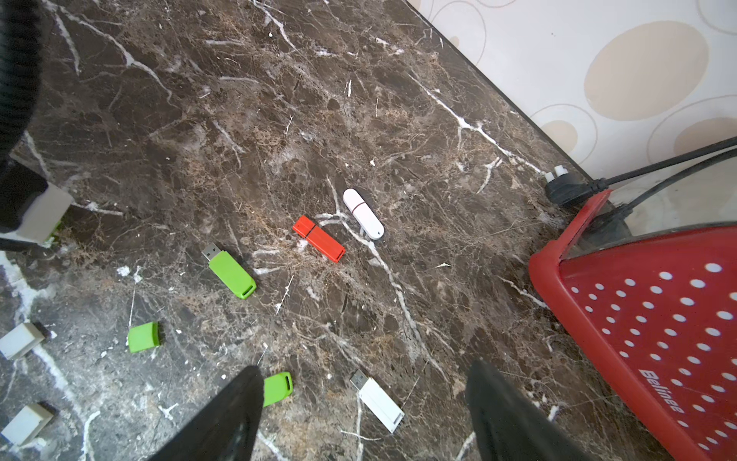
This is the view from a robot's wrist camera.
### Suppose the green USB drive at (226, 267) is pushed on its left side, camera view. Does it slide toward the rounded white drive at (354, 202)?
yes

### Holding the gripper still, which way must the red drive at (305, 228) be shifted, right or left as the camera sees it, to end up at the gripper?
right

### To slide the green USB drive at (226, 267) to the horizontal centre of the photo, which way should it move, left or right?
right

